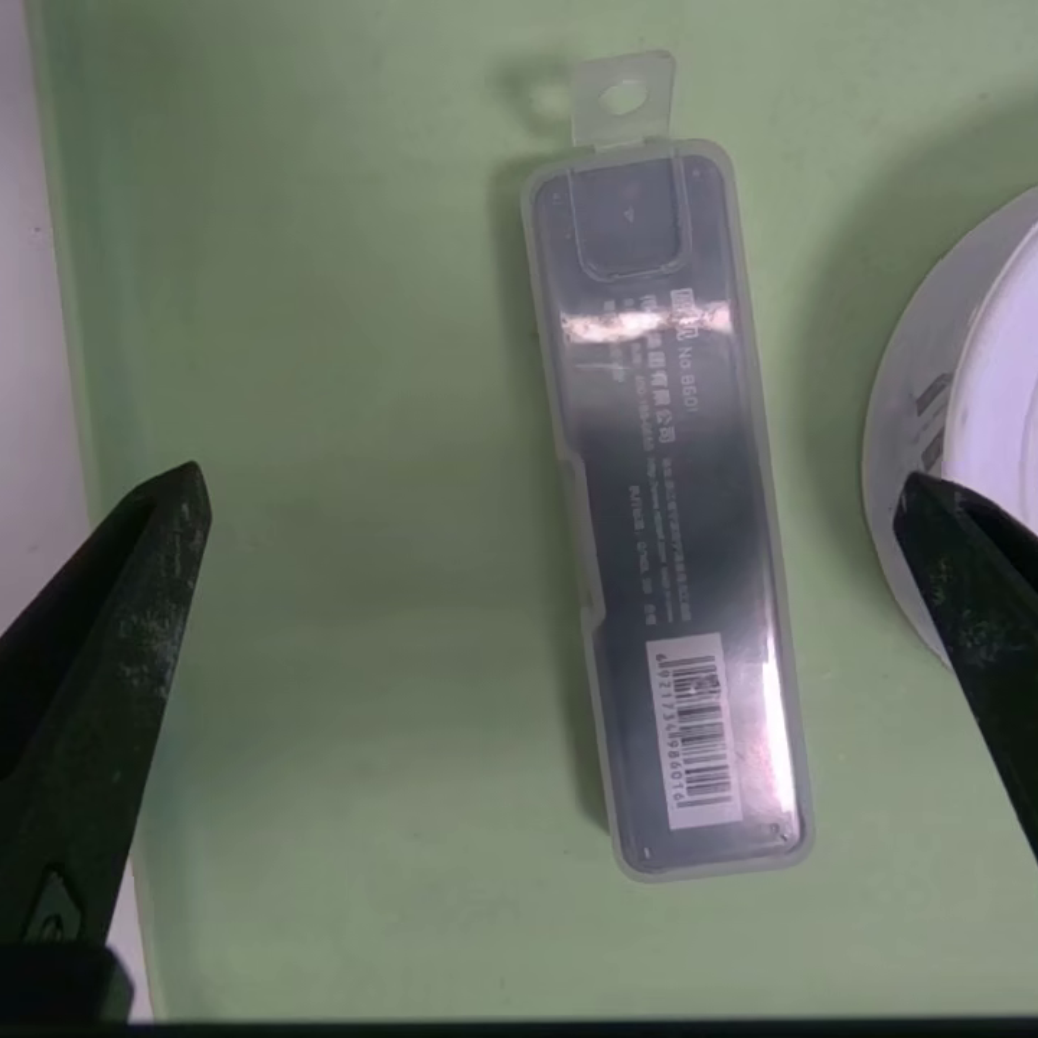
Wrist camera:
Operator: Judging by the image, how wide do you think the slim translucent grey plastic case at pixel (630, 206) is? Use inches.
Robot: 1.3in
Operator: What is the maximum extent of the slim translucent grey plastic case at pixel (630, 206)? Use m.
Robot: 0.145m
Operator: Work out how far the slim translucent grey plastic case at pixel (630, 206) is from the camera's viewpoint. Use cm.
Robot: 15.4cm
